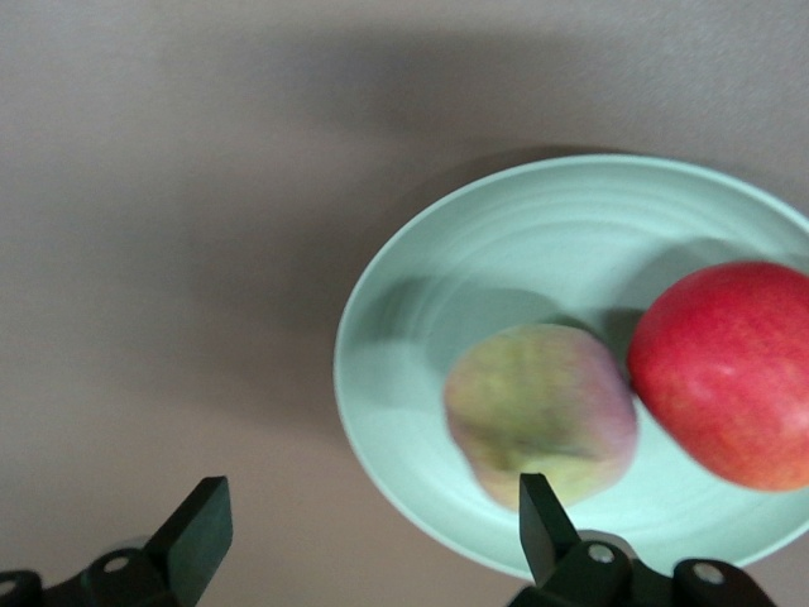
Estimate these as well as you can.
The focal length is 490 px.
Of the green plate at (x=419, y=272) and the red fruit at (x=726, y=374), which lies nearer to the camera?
Looks like the red fruit.
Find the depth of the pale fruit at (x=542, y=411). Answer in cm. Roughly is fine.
It's about 16 centimeters away.
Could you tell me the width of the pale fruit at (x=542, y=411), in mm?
About 65 millimeters, judging by the image.
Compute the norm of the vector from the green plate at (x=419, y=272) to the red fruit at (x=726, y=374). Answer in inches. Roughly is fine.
Roughly 5 inches.
